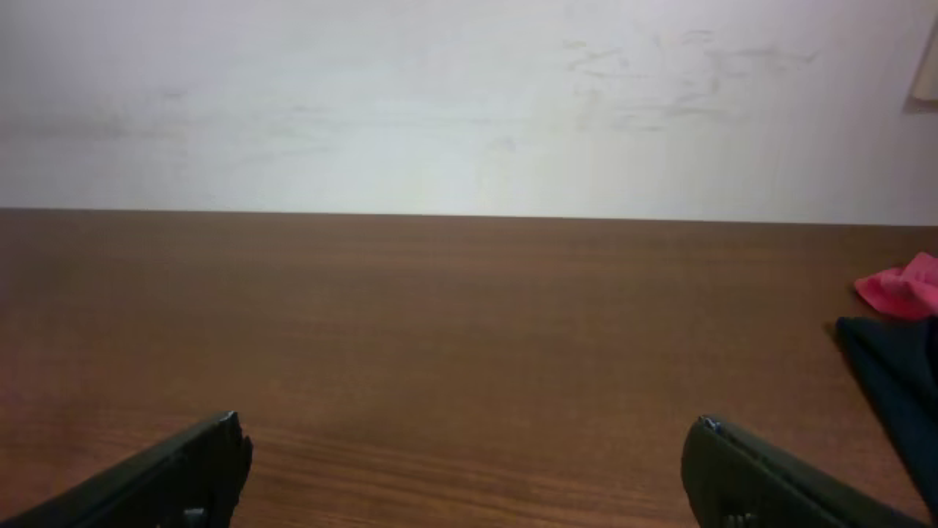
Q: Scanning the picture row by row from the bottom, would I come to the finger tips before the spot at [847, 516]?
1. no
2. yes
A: 1. no
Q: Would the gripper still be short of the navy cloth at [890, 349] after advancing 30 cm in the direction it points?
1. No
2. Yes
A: 1. No
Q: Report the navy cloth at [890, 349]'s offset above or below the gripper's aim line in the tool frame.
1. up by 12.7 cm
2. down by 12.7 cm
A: 2. down by 12.7 cm
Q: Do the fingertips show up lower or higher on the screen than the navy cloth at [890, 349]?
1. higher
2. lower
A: 2. lower
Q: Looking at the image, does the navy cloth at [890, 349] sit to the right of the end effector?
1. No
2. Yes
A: 2. Yes
